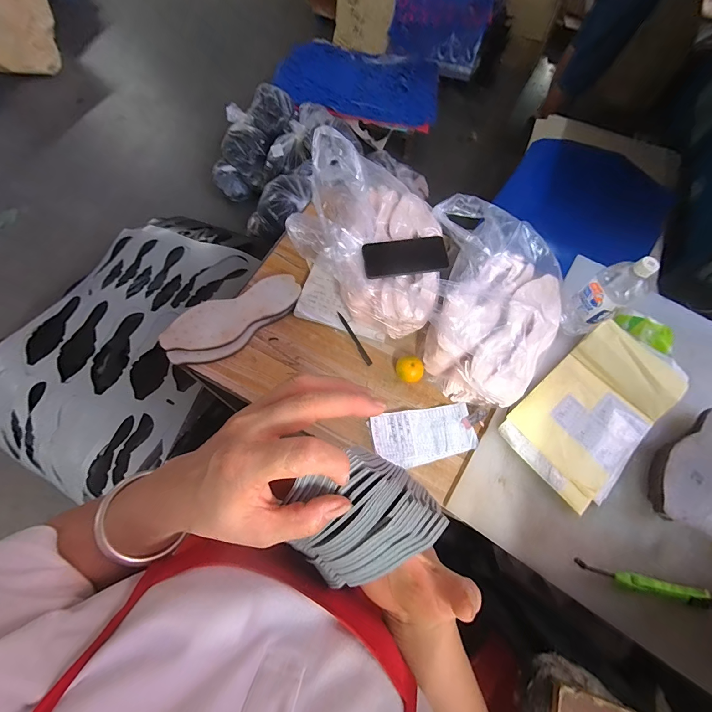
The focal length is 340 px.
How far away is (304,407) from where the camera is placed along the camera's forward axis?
196mm

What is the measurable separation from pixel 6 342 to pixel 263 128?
4.450ft

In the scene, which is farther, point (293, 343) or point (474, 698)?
point (293, 343)

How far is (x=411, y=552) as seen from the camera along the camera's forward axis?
213mm

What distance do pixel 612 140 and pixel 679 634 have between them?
1739mm

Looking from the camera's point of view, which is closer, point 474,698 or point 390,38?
point 474,698

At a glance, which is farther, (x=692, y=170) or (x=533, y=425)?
(x=692, y=170)

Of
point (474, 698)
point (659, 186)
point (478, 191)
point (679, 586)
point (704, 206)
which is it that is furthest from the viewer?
point (478, 191)

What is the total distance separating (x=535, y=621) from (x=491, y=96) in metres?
2.555

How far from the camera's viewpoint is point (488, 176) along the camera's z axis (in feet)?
6.074

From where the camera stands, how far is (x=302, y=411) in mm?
196

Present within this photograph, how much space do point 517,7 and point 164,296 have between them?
2.429 m

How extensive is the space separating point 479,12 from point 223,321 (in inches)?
92.94

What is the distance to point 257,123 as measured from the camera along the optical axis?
1674 mm

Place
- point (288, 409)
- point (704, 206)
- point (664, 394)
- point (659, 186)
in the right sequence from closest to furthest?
point (288, 409)
point (664, 394)
point (704, 206)
point (659, 186)

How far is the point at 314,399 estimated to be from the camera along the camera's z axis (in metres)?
0.198

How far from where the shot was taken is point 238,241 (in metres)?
1.220

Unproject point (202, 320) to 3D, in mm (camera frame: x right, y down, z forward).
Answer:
(-312, -73, 696)

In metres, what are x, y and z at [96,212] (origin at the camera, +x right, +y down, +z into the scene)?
(-1.361, -0.756, 1.798)

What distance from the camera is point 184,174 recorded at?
1941mm

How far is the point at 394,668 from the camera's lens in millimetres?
240

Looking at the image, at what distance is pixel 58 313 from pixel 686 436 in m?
1.601

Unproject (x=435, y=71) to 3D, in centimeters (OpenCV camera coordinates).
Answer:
(44.5, -159.4, 191.6)
